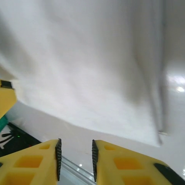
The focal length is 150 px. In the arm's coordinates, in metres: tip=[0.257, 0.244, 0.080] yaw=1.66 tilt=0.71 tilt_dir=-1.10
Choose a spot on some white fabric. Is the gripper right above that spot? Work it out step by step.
White fabric: pixel (83, 77)
Spot straight below the gripper: (125, 90)
Error right in the picture ≈ -0.045 m
Error up in the picture ≈ -0.006 m (as if seen from straight overhead; perspective puts the point's pixel above the landing spot)
Picture right, in the arm's axes = (cos(yaw), sin(yaw)) = (cos(1.66), sin(1.66)) = (-0.089, 0.996)
Picture up, in the arm's axes = (-sin(yaw), cos(yaw)) = (-0.996, -0.089)
Move = error right × picture right + error up × picture up = -0.045 × (-0.089, 0.996) + (-0.006) × (-0.996, -0.089) = (0.010, -0.044) m
New position = tip + move = (0.257, 0.244) + (0.010, -0.044) = (0.267, 0.200) m
Distance to move = √(0.010² + (-0.044)²) = 0.045 m
Lined up (within 0.02 m)? 0.045 ≥ 0.02, so no
